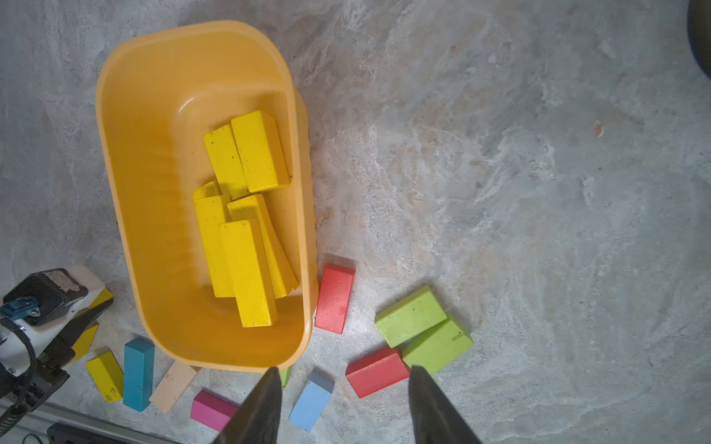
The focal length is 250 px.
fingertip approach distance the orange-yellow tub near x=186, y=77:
7.2 in
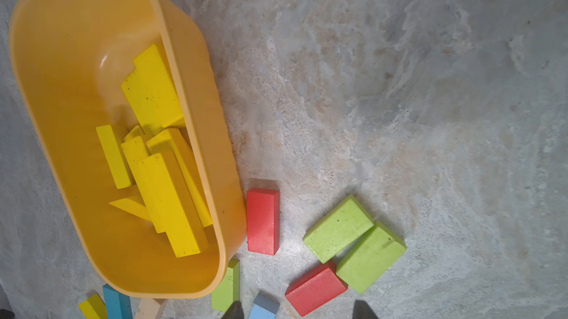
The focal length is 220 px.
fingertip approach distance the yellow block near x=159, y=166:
4.4 in
